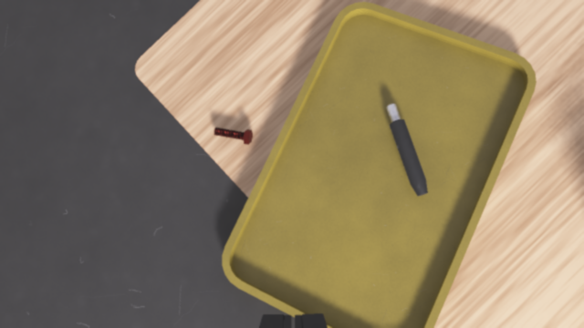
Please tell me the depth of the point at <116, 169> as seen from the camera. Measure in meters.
approximately 0.305 m
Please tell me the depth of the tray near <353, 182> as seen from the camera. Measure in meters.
approximately 0.277 m
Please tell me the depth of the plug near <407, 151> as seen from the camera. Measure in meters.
approximately 0.267 m
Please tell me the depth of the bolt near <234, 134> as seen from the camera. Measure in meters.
approximately 0.291 m
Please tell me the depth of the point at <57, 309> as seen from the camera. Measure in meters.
approximately 0.294 m
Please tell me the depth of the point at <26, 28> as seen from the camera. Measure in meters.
approximately 0.336 m
